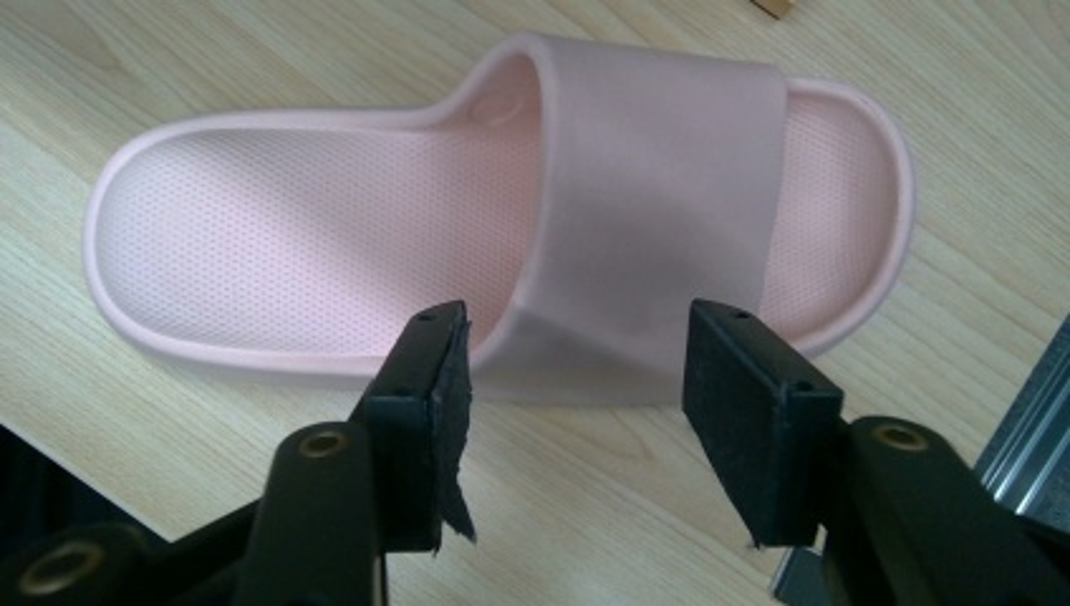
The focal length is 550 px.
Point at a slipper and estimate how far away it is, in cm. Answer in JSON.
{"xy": [377, 238], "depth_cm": 16.7}
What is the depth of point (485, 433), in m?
0.19
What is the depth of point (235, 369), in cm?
16.7
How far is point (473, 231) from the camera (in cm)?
16.6
